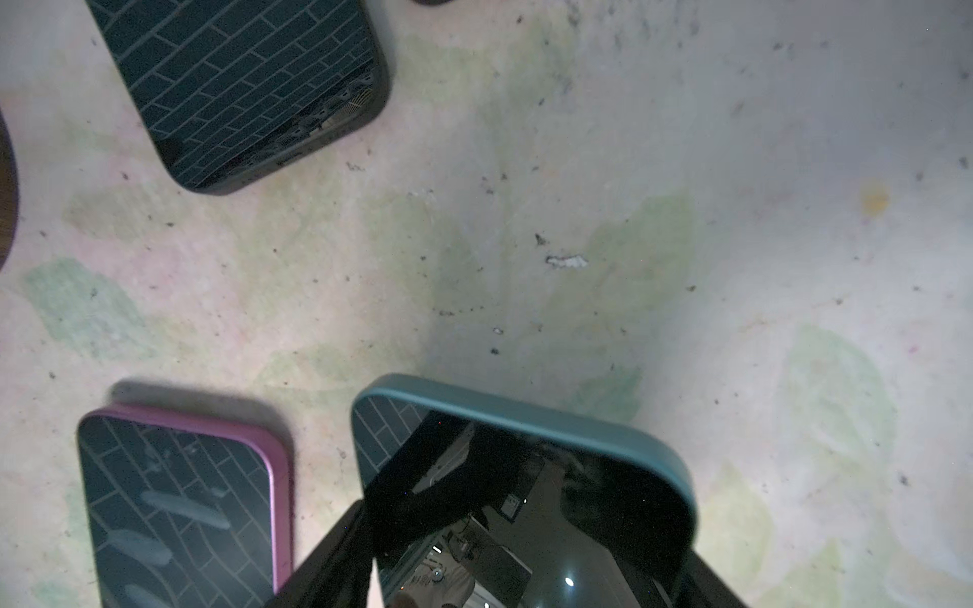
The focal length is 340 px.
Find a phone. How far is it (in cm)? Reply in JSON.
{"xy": [251, 79], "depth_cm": 9.4}
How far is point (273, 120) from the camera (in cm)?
9.6
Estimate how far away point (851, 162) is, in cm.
8.8
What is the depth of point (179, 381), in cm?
11.8
